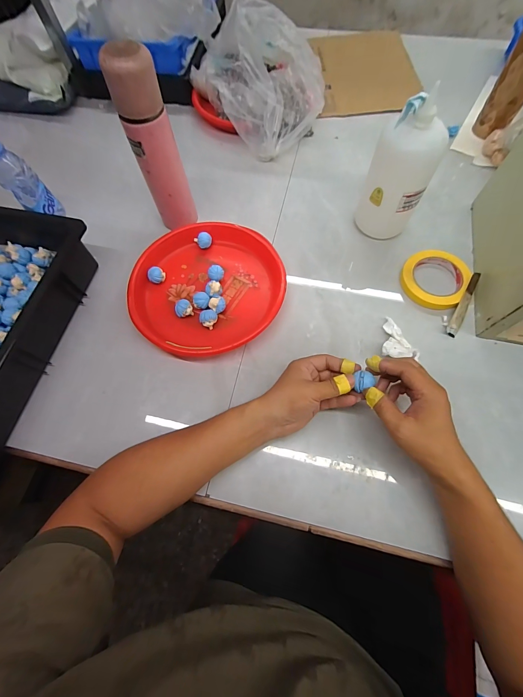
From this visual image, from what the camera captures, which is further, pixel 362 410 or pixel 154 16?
pixel 154 16

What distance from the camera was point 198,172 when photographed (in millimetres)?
636

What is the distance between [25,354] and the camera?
1.375 feet

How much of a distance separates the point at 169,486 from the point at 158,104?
1.600ft

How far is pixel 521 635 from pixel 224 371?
430mm

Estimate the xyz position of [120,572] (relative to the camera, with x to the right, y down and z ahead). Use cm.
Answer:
(-44.4, 70.8, 94.2)

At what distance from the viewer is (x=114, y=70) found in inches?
13.53

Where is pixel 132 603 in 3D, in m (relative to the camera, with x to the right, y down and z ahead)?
(-0.406, 0.804, 0.937)

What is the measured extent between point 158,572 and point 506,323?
116.3 cm

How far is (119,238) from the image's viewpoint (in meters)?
0.579

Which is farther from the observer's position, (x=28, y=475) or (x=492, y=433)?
(x=28, y=475)

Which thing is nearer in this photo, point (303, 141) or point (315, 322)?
point (315, 322)

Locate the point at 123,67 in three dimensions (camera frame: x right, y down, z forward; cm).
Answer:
(-15.8, -32.3, 34.2)

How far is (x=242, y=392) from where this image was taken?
0.452 meters

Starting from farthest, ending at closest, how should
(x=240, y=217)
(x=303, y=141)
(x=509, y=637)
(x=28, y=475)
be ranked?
(x=28, y=475) → (x=303, y=141) → (x=240, y=217) → (x=509, y=637)

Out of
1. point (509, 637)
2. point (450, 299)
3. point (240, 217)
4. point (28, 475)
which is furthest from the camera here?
point (28, 475)

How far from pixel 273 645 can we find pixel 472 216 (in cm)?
72.3

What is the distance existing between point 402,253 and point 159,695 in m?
0.629

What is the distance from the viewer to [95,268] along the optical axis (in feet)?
1.750

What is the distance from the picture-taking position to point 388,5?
1433 millimetres

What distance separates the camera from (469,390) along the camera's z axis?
17.41 inches

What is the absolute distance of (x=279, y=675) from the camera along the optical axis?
28.6 centimetres

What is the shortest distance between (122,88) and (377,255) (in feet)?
1.448
